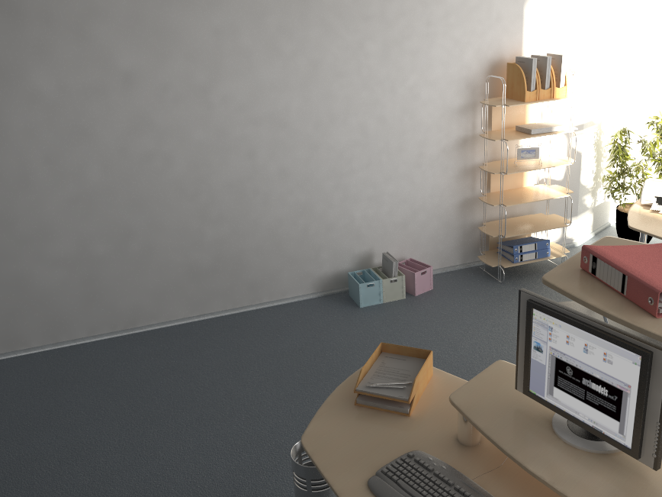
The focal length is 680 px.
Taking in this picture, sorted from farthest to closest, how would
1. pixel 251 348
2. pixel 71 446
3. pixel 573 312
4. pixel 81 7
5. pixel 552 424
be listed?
pixel 251 348
pixel 81 7
pixel 71 446
pixel 552 424
pixel 573 312

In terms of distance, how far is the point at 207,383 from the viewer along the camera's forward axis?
4219 mm

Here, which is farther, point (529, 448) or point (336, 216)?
point (336, 216)

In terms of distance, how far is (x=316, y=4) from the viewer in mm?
4575

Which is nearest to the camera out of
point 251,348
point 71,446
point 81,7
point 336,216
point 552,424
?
point 552,424

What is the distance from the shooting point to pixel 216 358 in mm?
4503

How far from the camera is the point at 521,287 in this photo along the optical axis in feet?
17.1

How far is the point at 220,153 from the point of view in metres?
4.70

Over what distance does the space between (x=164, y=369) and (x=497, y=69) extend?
3.28 metres

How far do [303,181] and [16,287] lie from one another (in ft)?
6.97

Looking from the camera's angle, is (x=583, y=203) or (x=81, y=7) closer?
(x=81, y=7)

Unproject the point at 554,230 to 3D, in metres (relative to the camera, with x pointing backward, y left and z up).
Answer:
(-5.83, -1.91, 0.15)

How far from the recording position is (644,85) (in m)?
5.91

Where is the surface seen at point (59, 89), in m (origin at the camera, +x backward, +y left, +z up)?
(-4.24, 1.72, 1.01)

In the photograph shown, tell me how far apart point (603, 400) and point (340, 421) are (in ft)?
3.17

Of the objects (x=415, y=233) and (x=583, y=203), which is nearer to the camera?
(x=415, y=233)

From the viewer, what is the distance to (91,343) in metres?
4.81

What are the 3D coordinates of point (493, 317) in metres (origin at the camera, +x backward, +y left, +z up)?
(-4.80, -1.14, -0.49)

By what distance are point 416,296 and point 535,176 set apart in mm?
1452

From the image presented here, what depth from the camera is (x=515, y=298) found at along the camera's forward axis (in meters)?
5.06

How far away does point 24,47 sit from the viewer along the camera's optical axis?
411cm

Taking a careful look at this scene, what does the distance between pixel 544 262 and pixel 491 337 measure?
54.3 inches

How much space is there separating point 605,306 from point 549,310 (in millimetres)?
389
